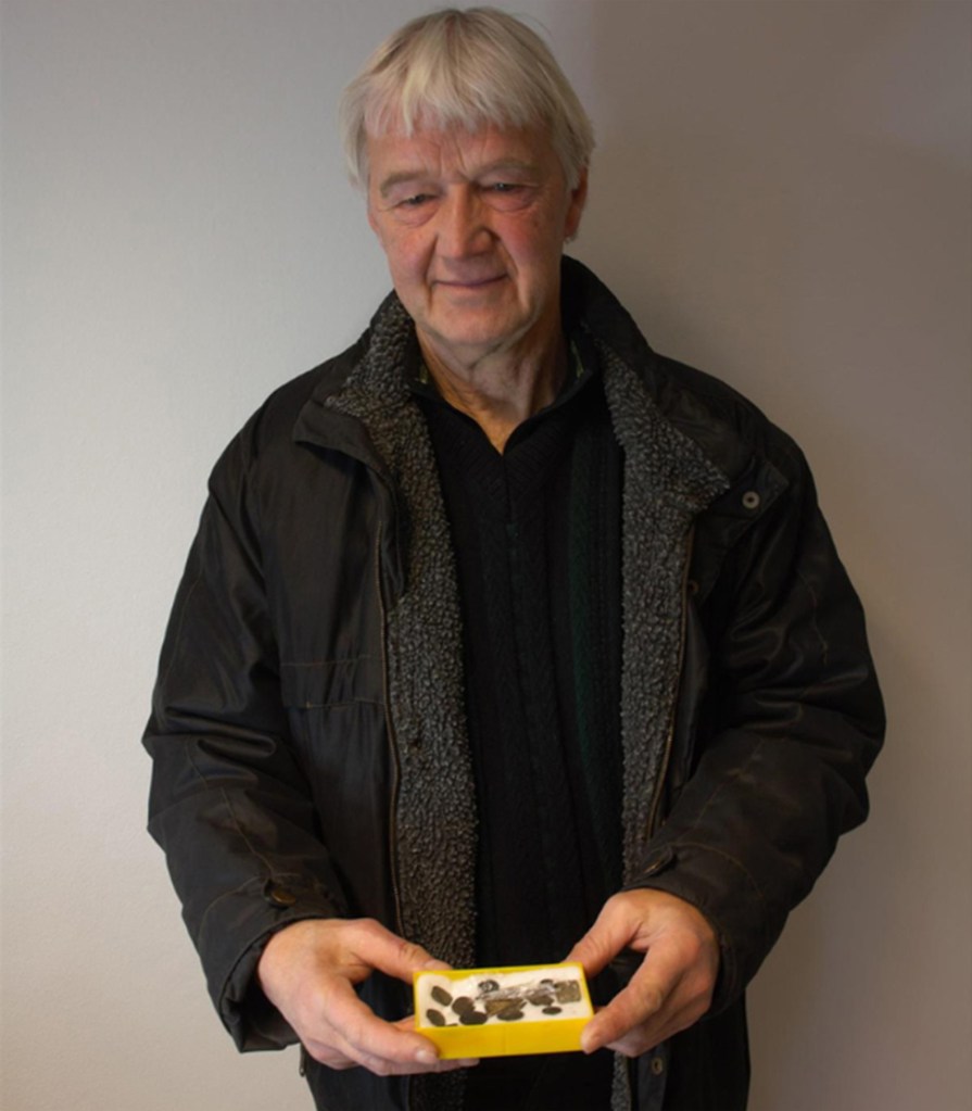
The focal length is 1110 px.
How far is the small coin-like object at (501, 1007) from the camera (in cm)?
93.9
